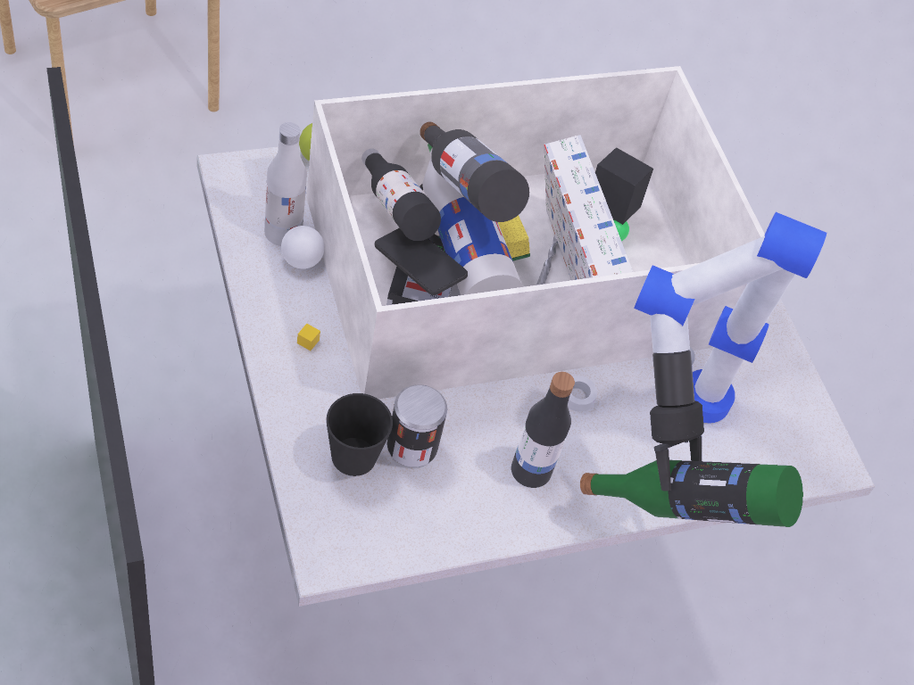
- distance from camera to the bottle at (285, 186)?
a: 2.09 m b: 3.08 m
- a
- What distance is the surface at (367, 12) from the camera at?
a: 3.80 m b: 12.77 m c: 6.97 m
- a
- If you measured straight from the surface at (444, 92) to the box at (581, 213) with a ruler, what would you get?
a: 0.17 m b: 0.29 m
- b
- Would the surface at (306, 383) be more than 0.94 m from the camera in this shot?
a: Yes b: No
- a
